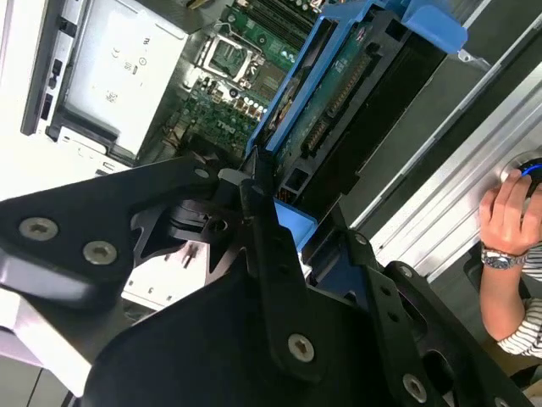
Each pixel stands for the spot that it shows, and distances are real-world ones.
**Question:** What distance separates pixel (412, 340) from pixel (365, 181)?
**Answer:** ~34.7 cm

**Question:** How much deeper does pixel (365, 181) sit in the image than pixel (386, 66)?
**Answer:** ~30.6 cm

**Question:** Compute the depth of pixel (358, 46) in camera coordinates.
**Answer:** ~11.3 cm

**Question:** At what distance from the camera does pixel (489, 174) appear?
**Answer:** ~52.4 cm

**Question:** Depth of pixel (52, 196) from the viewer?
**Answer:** ~7.4 cm

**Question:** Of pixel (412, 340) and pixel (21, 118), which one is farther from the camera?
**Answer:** Pixel (21, 118)

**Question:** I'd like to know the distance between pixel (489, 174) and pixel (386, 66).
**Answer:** ~51.8 cm

